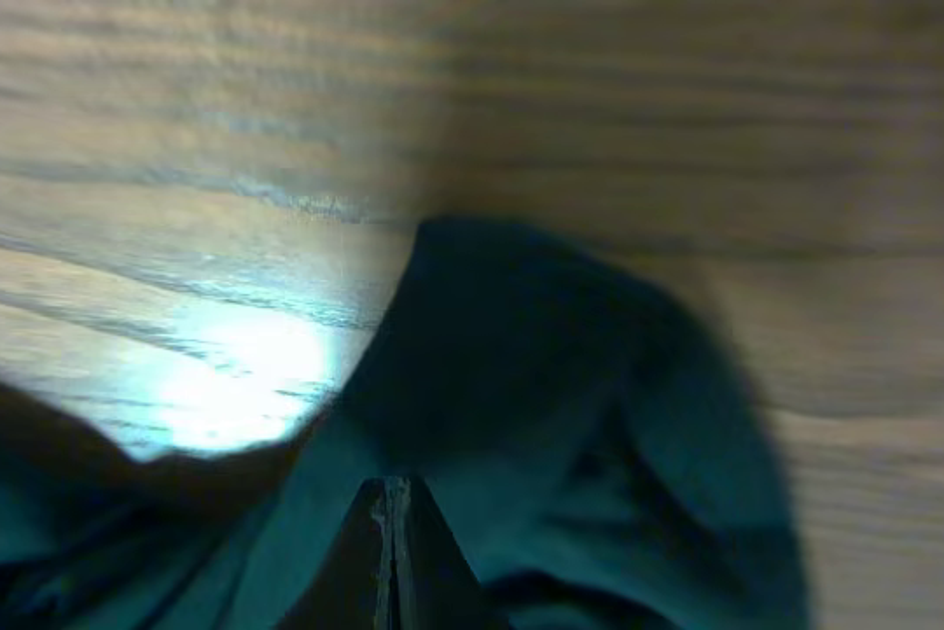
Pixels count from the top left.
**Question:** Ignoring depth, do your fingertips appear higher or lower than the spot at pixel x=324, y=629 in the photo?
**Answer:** higher

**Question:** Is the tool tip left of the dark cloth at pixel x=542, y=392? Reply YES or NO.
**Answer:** YES

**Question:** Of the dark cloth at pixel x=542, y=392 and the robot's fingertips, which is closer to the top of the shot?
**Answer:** the dark cloth at pixel x=542, y=392

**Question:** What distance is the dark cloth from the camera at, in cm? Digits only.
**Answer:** 13.0

